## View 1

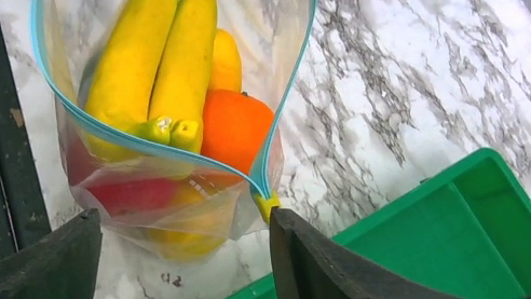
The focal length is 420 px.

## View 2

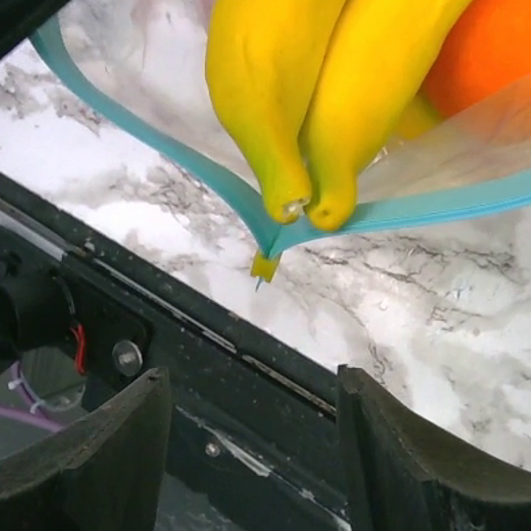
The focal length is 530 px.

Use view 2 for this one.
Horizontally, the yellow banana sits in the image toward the right.
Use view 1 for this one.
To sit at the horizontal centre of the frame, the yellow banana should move right.
